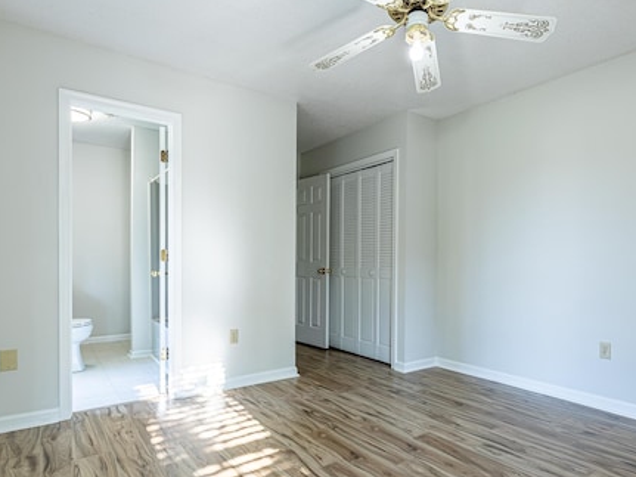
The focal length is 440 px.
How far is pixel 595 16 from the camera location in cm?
238

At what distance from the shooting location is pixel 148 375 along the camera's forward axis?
3878mm

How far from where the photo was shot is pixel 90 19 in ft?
8.93

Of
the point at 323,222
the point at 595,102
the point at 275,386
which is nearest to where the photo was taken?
the point at 595,102

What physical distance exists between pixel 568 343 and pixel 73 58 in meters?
3.89

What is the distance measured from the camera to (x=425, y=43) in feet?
6.68

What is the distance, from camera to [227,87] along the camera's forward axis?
3575mm

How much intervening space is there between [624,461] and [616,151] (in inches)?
77.4

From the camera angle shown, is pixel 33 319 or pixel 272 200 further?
pixel 272 200

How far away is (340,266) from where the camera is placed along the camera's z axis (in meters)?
4.90

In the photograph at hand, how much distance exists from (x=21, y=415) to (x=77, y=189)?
340 cm

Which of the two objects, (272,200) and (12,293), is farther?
(272,200)

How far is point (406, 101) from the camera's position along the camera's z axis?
3.76 meters

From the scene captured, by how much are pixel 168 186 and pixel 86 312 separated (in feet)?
9.68

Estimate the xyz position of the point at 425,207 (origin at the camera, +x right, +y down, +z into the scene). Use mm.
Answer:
(1045, -295, 4135)

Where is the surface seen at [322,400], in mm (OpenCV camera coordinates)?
(41, 1174, 3130)

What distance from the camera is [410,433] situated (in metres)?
2.51

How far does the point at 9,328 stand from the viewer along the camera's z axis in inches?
108

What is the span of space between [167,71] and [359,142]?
2.00 meters

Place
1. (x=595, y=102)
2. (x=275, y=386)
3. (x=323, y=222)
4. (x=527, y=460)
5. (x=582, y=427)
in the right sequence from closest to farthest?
1. (x=527, y=460)
2. (x=582, y=427)
3. (x=595, y=102)
4. (x=275, y=386)
5. (x=323, y=222)

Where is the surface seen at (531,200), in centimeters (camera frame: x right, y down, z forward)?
(171, -31, 336)

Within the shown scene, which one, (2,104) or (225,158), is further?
(225,158)

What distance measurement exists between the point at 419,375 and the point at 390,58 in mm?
2592
